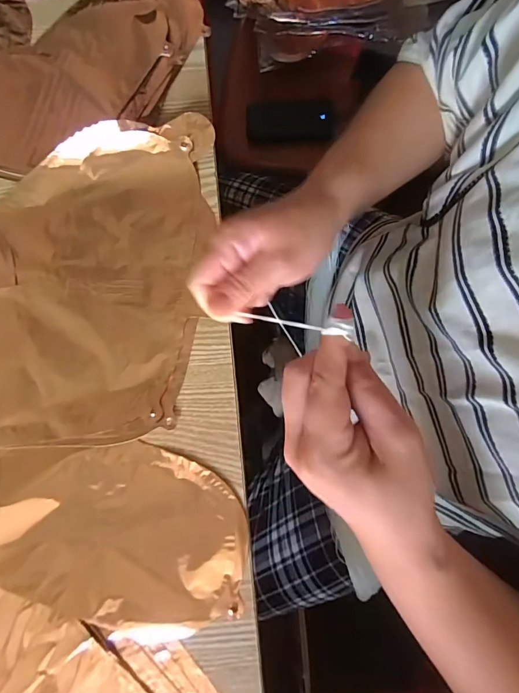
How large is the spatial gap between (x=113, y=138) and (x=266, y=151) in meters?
0.469

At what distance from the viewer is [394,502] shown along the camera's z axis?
0.215m

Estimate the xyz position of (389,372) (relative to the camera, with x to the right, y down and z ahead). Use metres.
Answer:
(0.121, 0.016, 0.383)

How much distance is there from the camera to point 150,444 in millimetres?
331

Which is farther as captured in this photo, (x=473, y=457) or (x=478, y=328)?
(x=473, y=457)

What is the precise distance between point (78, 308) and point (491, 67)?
36.0cm

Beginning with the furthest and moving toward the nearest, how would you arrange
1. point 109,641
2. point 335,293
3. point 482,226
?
point 335,293
point 109,641
point 482,226

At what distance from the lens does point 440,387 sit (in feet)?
1.009

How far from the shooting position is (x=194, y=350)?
0.335 m

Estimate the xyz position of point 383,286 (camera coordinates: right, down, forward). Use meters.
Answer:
(0.115, -0.062, 0.364)

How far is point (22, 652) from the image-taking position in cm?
32.4

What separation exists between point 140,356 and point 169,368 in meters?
0.027

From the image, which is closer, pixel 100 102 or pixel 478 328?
pixel 478 328

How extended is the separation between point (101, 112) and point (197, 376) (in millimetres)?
271

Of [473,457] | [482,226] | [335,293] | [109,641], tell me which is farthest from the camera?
[335,293]

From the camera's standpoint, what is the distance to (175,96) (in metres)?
0.351

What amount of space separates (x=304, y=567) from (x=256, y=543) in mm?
65

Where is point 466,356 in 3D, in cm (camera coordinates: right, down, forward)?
(13.6, 0.1, 26.8)

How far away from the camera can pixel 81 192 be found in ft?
1.116

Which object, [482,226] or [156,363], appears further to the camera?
[156,363]

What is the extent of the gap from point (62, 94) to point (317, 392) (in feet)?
1.244

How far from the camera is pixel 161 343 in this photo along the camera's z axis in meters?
0.335

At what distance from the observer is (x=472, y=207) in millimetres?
255
